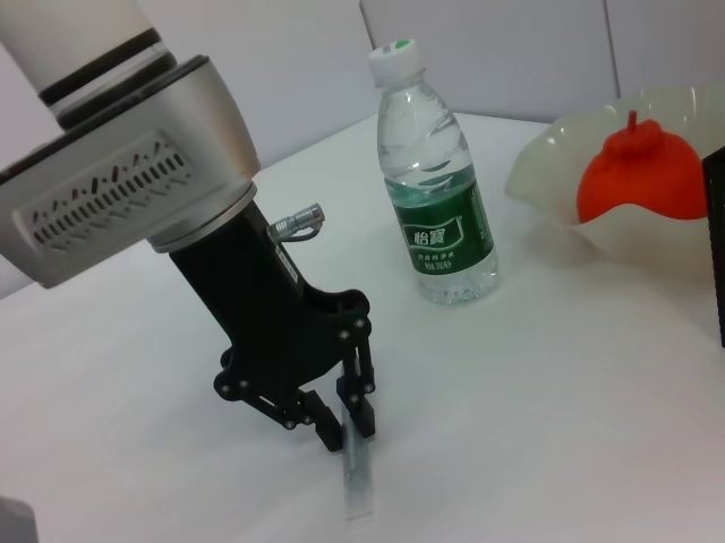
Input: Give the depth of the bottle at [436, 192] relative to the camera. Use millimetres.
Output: I'd say 438 millimetres.
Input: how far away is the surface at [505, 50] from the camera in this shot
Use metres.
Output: It's roughly 0.733 metres from the lens.
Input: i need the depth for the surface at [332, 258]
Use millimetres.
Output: It's roughly 613 millimetres from the lens.
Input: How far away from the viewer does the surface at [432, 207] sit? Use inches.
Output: Depth: 17.4 inches.
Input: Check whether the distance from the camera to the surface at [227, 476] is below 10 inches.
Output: nope
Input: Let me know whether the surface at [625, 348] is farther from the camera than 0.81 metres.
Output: nope
